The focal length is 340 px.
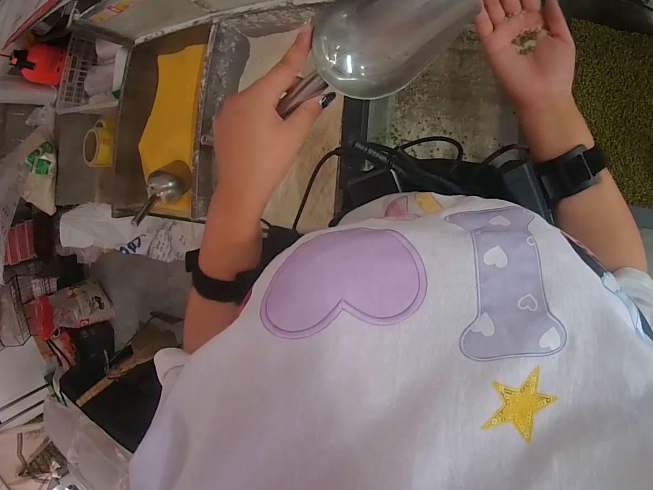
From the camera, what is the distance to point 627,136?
0.379 metres

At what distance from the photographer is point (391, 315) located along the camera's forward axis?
0.149 metres

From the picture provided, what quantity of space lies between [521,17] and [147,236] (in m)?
1.559

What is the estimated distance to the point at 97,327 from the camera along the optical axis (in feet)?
6.286

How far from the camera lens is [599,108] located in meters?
0.386

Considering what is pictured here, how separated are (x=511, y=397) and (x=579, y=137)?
0.745 ft

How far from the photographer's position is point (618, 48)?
329 millimetres

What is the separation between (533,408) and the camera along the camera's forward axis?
0.381ft

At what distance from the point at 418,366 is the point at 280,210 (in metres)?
0.568

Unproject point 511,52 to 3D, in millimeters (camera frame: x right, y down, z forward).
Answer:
(155, -170, 228)

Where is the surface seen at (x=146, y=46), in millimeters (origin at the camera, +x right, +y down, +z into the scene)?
(-496, -496, 682)

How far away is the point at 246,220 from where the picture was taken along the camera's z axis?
257 mm

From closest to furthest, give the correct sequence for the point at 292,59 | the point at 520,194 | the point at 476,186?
the point at 292,59, the point at 520,194, the point at 476,186

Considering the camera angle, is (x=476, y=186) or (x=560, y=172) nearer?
(x=560, y=172)

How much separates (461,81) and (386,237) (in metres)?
0.531

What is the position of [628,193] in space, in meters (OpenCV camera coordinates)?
(0.486, -0.079, 0.382)

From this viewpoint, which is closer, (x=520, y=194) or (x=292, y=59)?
(x=292, y=59)

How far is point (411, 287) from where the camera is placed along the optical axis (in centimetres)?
15.2

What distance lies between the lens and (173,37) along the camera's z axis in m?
0.649

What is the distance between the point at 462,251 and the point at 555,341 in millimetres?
63

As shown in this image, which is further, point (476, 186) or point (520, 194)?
point (476, 186)

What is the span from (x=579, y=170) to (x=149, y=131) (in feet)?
2.884

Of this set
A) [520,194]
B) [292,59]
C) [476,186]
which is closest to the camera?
[292,59]
